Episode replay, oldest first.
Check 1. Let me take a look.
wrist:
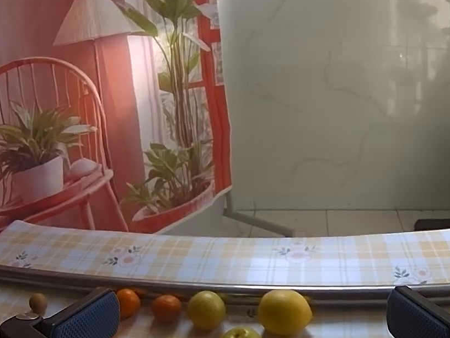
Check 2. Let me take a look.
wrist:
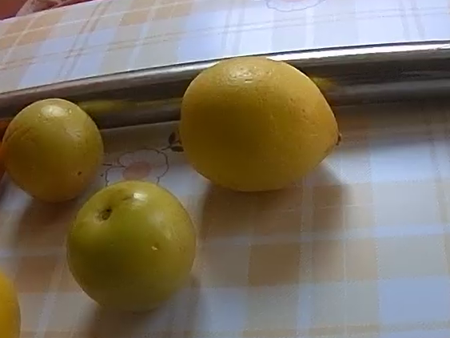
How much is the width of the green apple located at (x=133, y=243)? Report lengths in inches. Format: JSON {"value_in": 1.9}
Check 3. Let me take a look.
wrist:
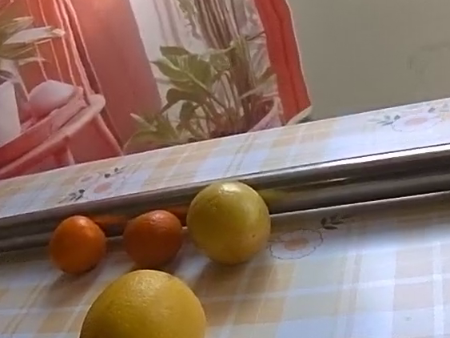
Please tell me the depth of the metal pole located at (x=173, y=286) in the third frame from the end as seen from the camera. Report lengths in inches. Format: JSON {"value_in": 20.7}
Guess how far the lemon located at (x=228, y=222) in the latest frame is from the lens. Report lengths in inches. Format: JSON {"value_in": 12.8}
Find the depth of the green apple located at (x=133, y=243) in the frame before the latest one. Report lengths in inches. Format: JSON {"value_in": 7.9}
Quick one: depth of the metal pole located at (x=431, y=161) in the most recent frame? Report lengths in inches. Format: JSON {"value_in": 13.0}
